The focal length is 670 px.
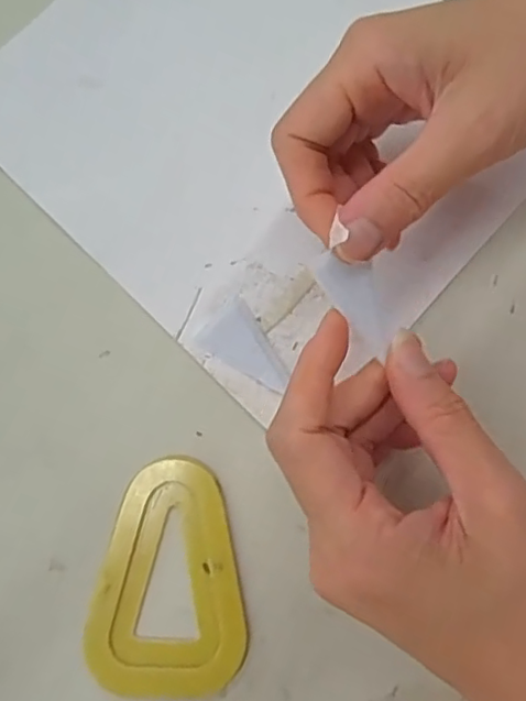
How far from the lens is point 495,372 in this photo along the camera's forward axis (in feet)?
0.909

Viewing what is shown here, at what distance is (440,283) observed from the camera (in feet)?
0.926

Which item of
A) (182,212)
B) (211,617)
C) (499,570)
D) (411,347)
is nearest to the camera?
(499,570)

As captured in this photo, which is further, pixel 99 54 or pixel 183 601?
pixel 99 54

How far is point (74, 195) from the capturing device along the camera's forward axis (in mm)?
306

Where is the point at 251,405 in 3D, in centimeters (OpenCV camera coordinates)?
(-0.4, 2.1, 28.3)

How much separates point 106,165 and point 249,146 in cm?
6.7

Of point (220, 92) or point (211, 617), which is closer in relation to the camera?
point (211, 617)

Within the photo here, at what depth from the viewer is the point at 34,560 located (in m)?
0.291

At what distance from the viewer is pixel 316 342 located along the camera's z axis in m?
0.222

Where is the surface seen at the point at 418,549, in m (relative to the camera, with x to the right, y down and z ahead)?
(0.045, 0.056, 0.197)

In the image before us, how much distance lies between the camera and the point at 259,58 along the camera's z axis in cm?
30.5

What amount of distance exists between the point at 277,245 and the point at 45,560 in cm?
16.1

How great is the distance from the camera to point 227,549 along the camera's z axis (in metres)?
0.278

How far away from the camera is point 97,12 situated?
0.316 m

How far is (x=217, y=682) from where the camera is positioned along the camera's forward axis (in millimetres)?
271

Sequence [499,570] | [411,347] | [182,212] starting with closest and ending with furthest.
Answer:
[499,570]
[411,347]
[182,212]

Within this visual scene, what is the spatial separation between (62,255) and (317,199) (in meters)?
0.133

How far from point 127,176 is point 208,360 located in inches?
3.74

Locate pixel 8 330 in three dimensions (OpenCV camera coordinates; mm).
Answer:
(-112, -11, 305)

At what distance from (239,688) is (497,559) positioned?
0.125m

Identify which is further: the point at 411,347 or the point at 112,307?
the point at 112,307

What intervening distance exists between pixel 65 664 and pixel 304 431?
0.151m
